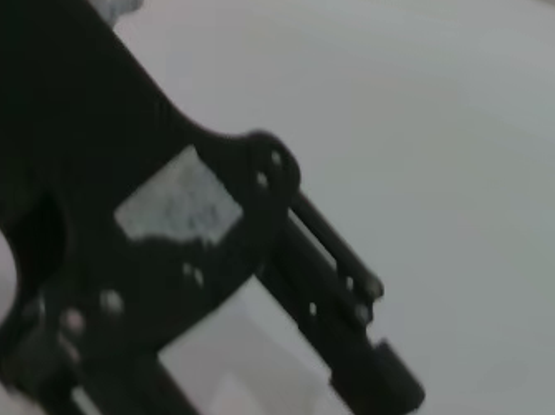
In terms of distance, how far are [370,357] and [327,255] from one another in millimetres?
28

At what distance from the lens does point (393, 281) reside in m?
0.368

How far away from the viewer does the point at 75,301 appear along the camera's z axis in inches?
7.45

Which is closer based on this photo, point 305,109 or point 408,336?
point 408,336

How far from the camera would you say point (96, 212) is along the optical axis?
7.78 inches

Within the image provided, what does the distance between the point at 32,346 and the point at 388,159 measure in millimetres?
253

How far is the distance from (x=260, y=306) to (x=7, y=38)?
15.4 centimetres

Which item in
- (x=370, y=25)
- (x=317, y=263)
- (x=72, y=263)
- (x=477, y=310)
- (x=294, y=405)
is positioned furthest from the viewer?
(x=370, y=25)

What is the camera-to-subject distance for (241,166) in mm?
216

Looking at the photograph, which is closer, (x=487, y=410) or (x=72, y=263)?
(x=72, y=263)

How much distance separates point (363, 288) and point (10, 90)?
0.307ft

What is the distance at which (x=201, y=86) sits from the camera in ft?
1.304

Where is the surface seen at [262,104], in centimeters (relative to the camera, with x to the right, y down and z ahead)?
(-0.6, -4.2, 40.7)

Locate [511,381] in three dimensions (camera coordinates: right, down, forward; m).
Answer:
(0.084, 0.063, 0.359)

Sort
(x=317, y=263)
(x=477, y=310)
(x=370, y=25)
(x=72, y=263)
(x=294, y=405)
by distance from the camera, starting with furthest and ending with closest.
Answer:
1. (x=370, y=25)
2. (x=477, y=310)
3. (x=294, y=405)
4. (x=317, y=263)
5. (x=72, y=263)

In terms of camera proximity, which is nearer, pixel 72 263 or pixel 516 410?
pixel 72 263

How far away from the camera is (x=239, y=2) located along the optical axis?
451 mm

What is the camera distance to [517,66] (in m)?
0.527

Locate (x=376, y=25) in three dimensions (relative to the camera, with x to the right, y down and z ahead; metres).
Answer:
(0.049, -0.090, 0.491)

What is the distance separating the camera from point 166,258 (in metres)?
0.200

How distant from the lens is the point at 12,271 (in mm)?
301

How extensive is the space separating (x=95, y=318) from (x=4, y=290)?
0.116m
